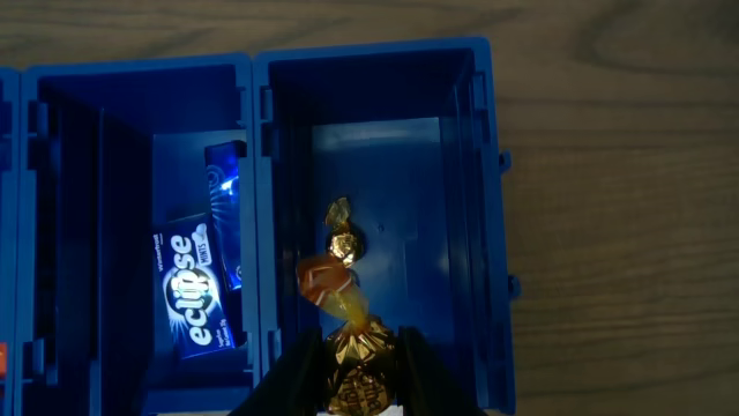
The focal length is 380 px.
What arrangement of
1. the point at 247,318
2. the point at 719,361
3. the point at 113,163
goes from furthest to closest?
the point at 719,361 → the point at 113,163 → the point at 247,318

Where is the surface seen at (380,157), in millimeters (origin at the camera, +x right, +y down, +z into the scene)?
(8, -33, 234)

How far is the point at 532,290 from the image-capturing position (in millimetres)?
230

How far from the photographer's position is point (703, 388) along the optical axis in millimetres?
223

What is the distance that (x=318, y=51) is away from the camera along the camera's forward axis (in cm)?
16.1

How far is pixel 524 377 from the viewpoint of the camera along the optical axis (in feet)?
0.738

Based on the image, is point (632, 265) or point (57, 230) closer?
point (57, 230)

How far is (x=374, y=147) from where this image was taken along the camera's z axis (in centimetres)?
23.5

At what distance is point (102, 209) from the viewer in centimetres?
19.1

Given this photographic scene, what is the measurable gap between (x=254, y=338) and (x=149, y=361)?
117mm

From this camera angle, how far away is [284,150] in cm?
17.7

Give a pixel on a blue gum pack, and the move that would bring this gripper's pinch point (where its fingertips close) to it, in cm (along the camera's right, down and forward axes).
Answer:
(198, 290), offset (-9.3, 1.3, 10.6)

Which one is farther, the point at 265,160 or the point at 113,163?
the point at 113,163

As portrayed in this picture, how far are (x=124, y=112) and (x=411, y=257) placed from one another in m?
0.180

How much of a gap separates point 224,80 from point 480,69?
114 mm

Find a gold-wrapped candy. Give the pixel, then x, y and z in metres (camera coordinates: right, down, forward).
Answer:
[343, 244], at (-0.014, 0.019, 0.222)

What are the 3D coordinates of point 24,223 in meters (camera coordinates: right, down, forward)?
(-0.141, 0.005, 0.155)

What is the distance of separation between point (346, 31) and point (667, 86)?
0.210m

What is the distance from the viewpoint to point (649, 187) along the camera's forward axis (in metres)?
0.235
